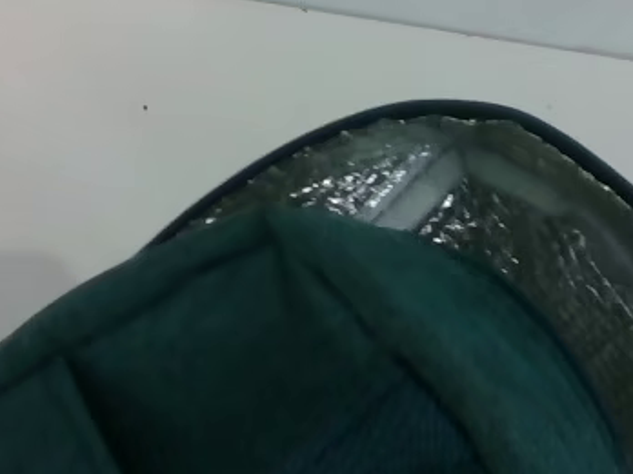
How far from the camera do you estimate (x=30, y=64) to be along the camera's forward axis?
1.408ft

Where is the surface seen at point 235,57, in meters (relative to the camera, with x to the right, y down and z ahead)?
(-0.037, -0.083, 0.512)

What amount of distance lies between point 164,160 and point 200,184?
18 mm

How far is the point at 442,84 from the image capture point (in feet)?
2.018

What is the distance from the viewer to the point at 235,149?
0.477m

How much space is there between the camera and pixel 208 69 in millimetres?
495

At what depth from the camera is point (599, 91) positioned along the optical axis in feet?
2.404

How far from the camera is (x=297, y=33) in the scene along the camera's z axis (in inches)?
21.76

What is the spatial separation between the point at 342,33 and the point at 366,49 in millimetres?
16

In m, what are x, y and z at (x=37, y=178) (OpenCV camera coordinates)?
(-0.100, -0.021, 0.400)

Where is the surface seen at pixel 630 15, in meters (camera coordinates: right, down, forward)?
(0.199, -0.141, 0.715)

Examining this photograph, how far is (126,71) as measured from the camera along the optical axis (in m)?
0.461

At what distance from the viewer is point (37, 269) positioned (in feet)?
1.240

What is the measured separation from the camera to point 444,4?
61.6cm

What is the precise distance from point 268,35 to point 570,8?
8.95 inches

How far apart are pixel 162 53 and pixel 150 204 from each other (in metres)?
0.086
